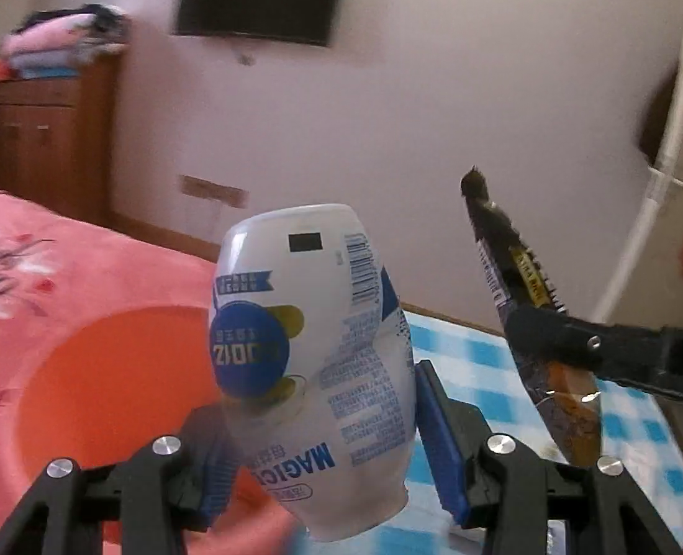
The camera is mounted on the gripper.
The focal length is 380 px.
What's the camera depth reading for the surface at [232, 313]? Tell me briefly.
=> The camera is 3.3 in from the surface at [232, 313].
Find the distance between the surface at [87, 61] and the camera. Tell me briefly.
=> Somewhere near 47.2 in.
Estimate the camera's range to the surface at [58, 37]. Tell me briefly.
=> It's roughly 41.0 in from the lens.
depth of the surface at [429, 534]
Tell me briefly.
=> Its depth is about 11.2 in.
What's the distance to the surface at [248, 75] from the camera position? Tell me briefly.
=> It's roughly 55.6 in from the lens.
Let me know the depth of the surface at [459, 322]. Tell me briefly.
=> Depth: 66.8 in.
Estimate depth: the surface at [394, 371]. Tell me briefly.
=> Roughly 3.8 in from the viewpoint.
